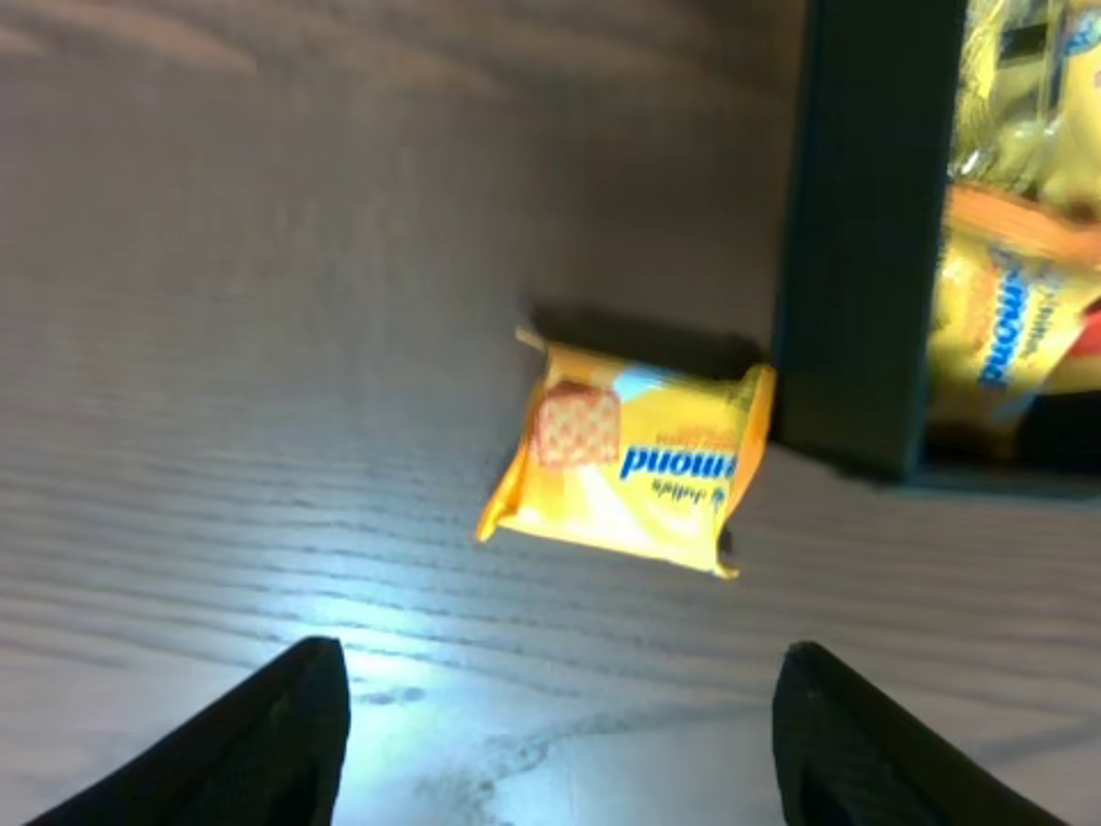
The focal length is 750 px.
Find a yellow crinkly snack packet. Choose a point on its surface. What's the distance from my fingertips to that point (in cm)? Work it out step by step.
Where the fingertips would meet: pixel (549, 677), depth ≈ 9.5 cm
Yellow crinkly snack packet: pixel (629, 473), depth ≈ 19.9 cm
Ahead = object depth - fingertip depth = 19.9 - 9.5 = 10.4 cm
Right of the fingertips ≈ 2.0 cm
Down from the fingertips ≈ -1.8 cm
Straight-line distance = sqrt(ahead^2 + right^2 + down^2) = sqrt(10.4^2 + 2.0^2 + (-1.8)^2) = 10.7 cm
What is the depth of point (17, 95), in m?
0.211
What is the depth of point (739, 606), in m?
0.229
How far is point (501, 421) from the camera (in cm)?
22.2
